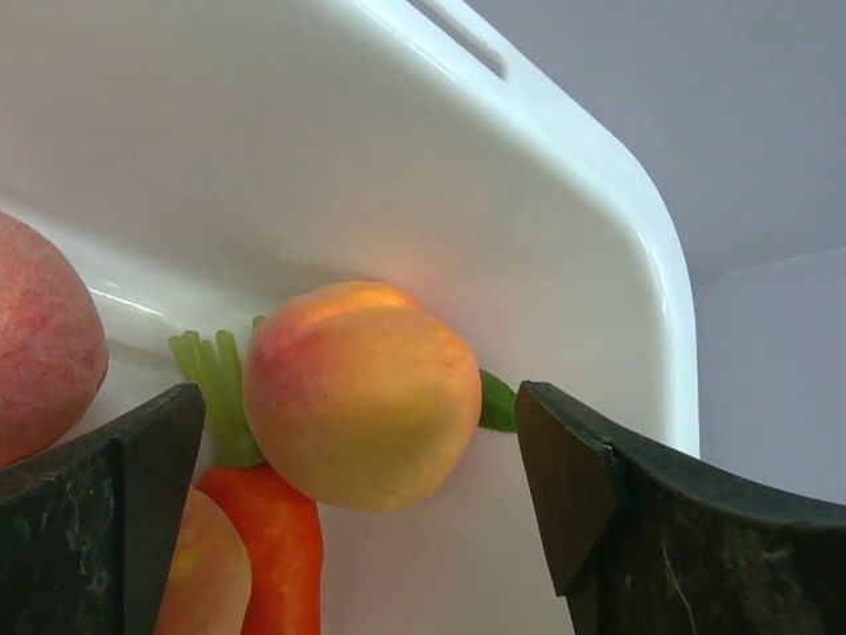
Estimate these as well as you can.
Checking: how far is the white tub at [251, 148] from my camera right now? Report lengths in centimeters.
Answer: Looks like 15.0 centimeters.
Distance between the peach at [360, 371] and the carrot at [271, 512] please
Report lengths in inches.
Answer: The distance is about 2.5 inches.
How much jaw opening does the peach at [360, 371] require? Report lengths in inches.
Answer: 2.9 inches
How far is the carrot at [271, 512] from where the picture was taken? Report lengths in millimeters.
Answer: 189 millimeters or so.
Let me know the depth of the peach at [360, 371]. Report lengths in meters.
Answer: Depth: 0.161 meters.
